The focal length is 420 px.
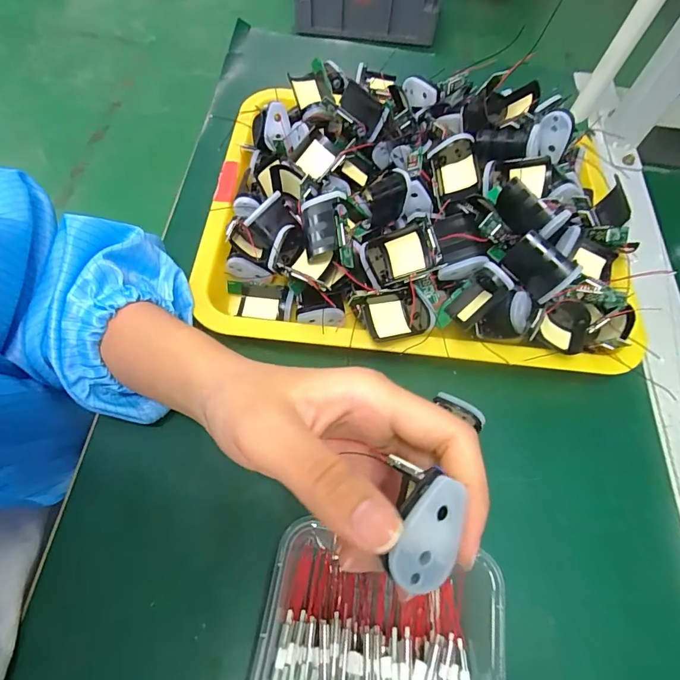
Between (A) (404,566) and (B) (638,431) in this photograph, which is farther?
(B) (638,431)

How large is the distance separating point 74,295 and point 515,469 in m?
0.301

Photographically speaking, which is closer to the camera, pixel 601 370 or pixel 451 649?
pixel 451 649

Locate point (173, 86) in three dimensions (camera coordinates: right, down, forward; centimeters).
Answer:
(-61.3, -93.2, 153.8)

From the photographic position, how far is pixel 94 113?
156.5 centimetres

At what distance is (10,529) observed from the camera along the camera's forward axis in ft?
0.849

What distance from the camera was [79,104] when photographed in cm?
158.2

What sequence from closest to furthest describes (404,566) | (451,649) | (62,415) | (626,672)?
(404,566) < (451,649) < (626,672) < (62,415)

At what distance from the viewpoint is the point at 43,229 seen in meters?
0.274

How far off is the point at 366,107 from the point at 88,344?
0.952ft

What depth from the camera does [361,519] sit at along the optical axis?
0.126 meters

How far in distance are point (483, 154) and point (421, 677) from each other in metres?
0.337

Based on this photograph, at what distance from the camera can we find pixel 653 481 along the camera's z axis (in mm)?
288

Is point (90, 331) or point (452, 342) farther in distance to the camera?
point (452, 342)

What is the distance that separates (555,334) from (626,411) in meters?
0.082

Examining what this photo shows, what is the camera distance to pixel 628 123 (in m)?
0.424

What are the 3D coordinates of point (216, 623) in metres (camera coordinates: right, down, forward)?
(-0.069, 0.160, 0.236)

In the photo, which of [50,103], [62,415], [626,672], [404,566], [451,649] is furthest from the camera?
[50,103]

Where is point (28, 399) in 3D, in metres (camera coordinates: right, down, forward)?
(-0.187, 0.036, 0.251)

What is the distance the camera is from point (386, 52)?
0.498m

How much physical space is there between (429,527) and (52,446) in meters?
0.262

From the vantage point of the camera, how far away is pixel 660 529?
0.274 meters

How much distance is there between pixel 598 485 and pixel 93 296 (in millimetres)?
347
